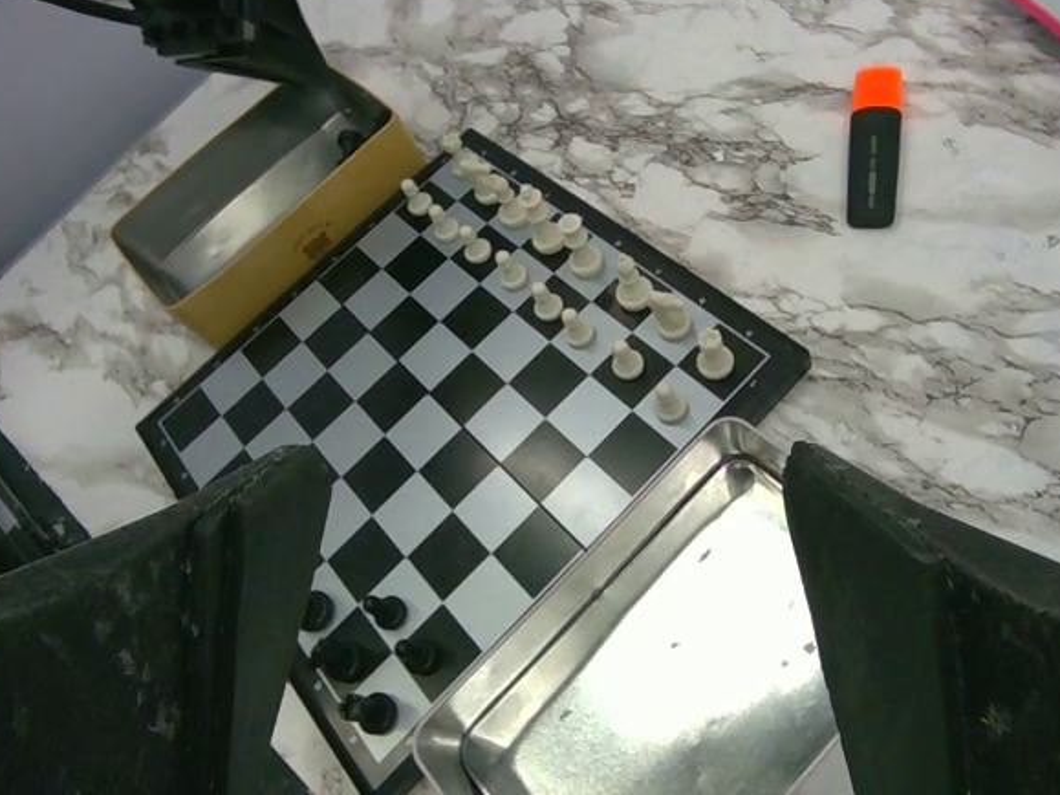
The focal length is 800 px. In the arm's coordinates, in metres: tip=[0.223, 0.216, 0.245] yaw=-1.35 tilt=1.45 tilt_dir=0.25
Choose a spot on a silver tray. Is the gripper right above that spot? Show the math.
Silver tray: pixel (647, 689)
Spot straight below the gripper: (713, 688)
Error right in the image ≈ -0.028 m
Error up in the image ≈ 0.001 m
Image right, in the arm's axes = (cos(yaw), sin(yaw)) = (cos(-1.35), sin(-1.35)) = (0.219, -0.976)
Image up, in the arm's axes = (-sin(yaw), cos(yaw)) = (0.976, 0.219)
Move = error right × image right + error up × image up = -0.028 × (0.219, -0.976) + 0.001 × (0.976, 0.219) = (-0.005, 0.028) m
Goal = tip + move = (0.223, 0.216) + (-0.005, 0.028) = (0.218, 0.244) m
Length of the move = √((-0.005)² + 0.028²) = 0.028 m
Lined up (within 0.02 m)? 0.028 ≥ 0.02, so no
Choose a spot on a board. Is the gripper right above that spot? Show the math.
Board: pixel (480, 429)
Spot straight below the gripper: (713, 688)
Error right in the image ≈ -0.106 m
Error up in the image ≈ 0.127 m
Image right, in the arm's axes = (cos(yaw), sin(yaw)) = (cos(-1.35), sin(-1.35)) = (0.219, -0.976)
Image up, in the arm's axes = (-sin(yaw), cos(yaw)) = (0.976, 0.219)
Move = error right × image right + error up × image up = -0.106 × (0.219, -0.976) + 0.127 × (0.976, 0.219) = (0.101, 0.131) m
Goal = tip + move = (0.223, 0.216) + (0.101, 0.131) = (0.324, 0.347) m
Length of the move = √(0.101² + 0.131²) = 0.165 m
Lined up (within 0.02 m)? 0.165 ≥ 0.02, so no
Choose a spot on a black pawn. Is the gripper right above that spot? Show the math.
Black pawn: pixel (383, 607)
Spot straight below the gripper: (713, 688)
Error right in the image ≈ -0.147 m
Error up in the image ≈ 0.039 m
Image right, in the arm's axes = (cos(yaw), sin(yaw)) = (cos(-1.35), sin(-1.35)) = (0.219, -0.976)
Image up, in the arm's axes = (-sin(yaw), cos(yaw)) = (0.976, 0.219)
Move = error right × image right + error up × image up = -0.147 × (0.219, -0.976) + 0.039 × (0.976, 0.219) = (0.006, 0.152) m
Goal = tip + move = (0.223, 0.216) + (0.006, 0.152) = (0.229, 0.368) m
Length of the move = √(0.006² + 0.152²) = 0.152 m
Lined up (within 0.02 m)? 0.152 ≥ 0.02, so no
